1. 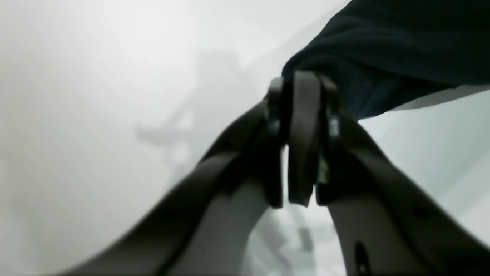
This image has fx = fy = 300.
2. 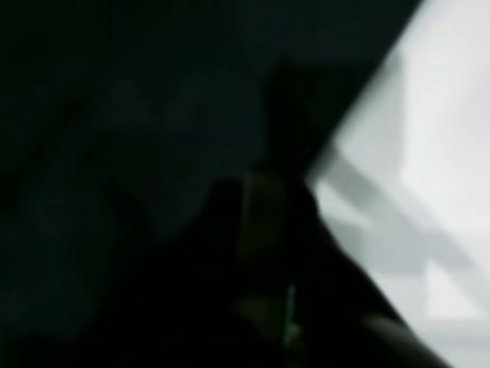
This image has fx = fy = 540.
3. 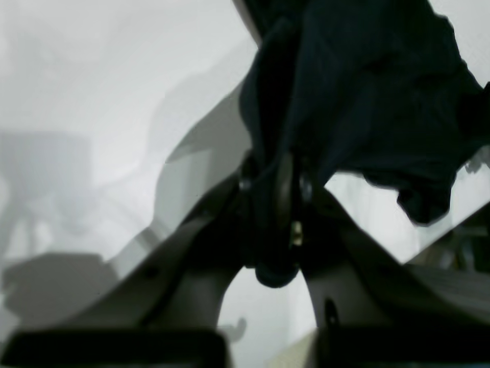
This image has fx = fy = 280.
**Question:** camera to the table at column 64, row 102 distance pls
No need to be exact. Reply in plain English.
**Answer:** 18 cm from the camera.

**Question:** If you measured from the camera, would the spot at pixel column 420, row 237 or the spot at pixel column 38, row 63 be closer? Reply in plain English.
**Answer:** The closer one is the spot at pixel column 38, row 63.

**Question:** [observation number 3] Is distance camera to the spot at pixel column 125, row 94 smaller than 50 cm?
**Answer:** yep

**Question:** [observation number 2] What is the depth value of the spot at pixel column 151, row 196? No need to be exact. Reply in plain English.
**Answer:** Looks like 16 cm.

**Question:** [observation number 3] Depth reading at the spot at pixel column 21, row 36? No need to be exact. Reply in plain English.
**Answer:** It's about 18 cm away.

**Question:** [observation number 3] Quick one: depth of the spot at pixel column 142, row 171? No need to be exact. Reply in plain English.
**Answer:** 20 cm from the camera.

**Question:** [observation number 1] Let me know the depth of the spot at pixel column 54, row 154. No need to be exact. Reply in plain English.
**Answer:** Somewhere near 39 cm.

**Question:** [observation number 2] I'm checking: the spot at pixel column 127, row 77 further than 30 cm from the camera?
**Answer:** nope

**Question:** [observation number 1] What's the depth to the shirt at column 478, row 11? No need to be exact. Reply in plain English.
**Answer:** It's roughly 25 cm from the lens.

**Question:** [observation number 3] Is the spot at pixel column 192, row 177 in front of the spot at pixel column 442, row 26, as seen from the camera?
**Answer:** yep

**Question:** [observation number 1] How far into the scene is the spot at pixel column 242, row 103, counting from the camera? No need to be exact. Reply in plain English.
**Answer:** Maybe 33 cm.

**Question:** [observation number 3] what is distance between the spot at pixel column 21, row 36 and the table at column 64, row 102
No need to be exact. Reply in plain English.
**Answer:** I get 5 cm.

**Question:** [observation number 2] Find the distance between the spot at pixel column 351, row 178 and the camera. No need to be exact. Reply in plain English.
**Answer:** About 16 cm from the camera.

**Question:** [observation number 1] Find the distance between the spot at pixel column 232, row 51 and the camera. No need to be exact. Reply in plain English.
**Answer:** The spot at pixel column 232, row 51 sits about 34 cm away.

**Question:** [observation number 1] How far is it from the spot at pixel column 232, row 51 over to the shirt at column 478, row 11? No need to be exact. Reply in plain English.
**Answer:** Estimated: 26 cm.

